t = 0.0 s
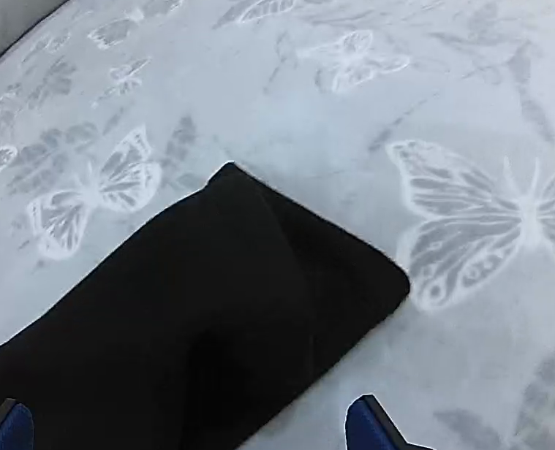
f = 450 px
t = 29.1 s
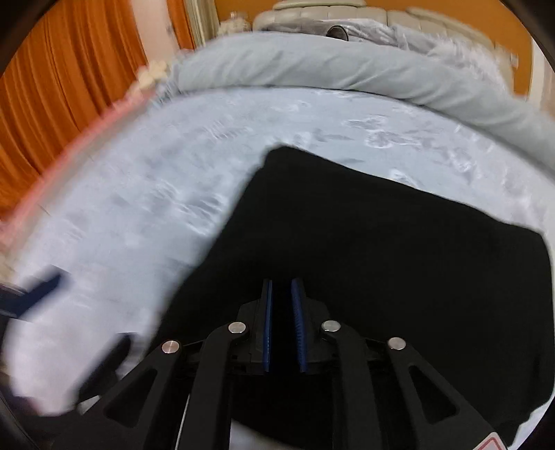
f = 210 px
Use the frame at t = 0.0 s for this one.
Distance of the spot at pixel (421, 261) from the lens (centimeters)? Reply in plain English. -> It's about 18.8 centimeters away.
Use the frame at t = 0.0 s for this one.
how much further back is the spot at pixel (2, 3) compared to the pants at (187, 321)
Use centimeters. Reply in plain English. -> Around 43.3 centimeters, I think.
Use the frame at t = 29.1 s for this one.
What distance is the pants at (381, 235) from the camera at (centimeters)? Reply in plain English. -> Looks like 15.2 centimeters.
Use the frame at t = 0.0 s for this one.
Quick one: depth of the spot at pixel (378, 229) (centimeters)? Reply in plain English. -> Its depth is about 20.4 centimeters.
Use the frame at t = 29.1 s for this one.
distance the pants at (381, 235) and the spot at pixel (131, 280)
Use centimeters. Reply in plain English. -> Around 24.7 centimeters.
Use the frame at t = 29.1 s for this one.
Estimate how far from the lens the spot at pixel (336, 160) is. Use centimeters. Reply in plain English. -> Depth: 26.0 centimeters.
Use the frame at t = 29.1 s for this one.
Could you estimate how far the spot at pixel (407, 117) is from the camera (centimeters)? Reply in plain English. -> It's about 33.9 centimeters away.
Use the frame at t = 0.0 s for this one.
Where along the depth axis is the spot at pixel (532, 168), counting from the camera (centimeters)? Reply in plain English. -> 19.6 centimeters, roughly.
